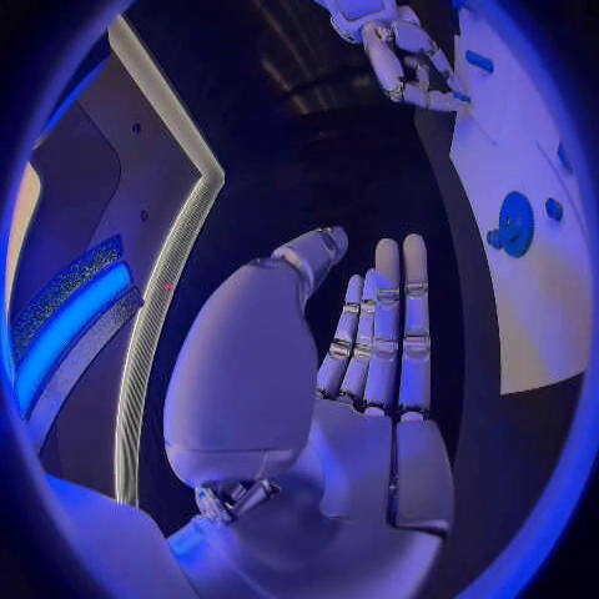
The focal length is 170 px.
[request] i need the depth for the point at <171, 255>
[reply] 115.1 centimeters
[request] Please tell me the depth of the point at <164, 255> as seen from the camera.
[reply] 111.7 centimeters
